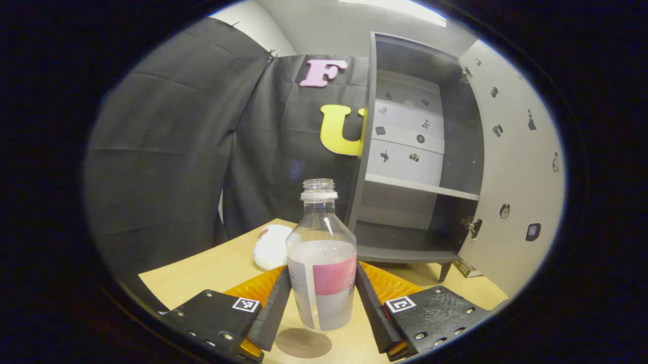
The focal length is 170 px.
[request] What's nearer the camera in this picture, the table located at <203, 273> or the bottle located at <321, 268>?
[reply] bottle
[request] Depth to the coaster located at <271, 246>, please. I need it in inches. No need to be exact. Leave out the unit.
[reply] 16
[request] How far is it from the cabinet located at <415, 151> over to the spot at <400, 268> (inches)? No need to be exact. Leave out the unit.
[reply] 21
